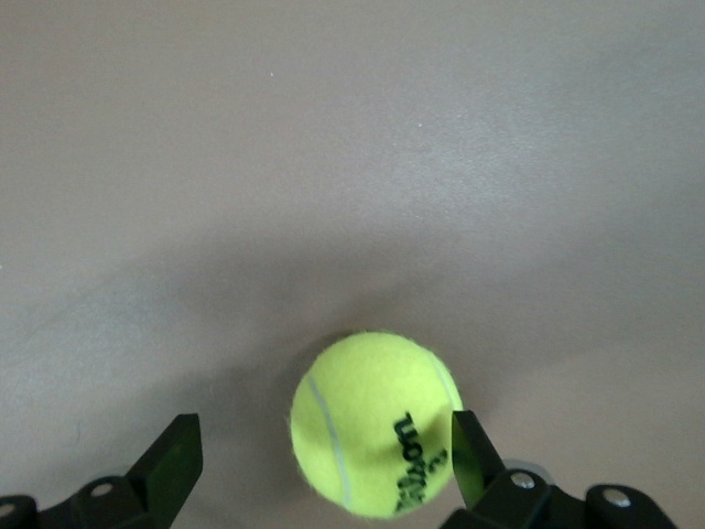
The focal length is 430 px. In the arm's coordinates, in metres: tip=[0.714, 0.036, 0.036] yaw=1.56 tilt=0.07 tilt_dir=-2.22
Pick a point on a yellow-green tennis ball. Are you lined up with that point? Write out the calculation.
Yellow-green tennis ball: at (376, 401)
Spot straight below the gripper: (326, 421)
Error right in the picture ~ 0.019 m
Error up in the picture ~ 0.014 m
Picture right, in the arm's axes = (cos(yaw), sin(yaw)) = (cos(1.56), sin(1.56)) = (0.011, 1.000)
Picture up, in the arm's axes = (-sin(yaw), cos(yaw)) = (-1.000, 0.011)
Move = error right * picture right + error up * picture up = 0.019 * (0.011, 1.000) + 0.014 * (-1.000, 0.011) = (-0.014, 0.019) m
New position = tip + move = (0.714, 0.036) + (-0.014, 0.019) = (0.700, 0.055) m
Length of the move = sqrt((-0.014)**2 + 0.019**2) = 0.024 m
Lined up (within 0.02 m)? 0.024 >= 0.02, so no
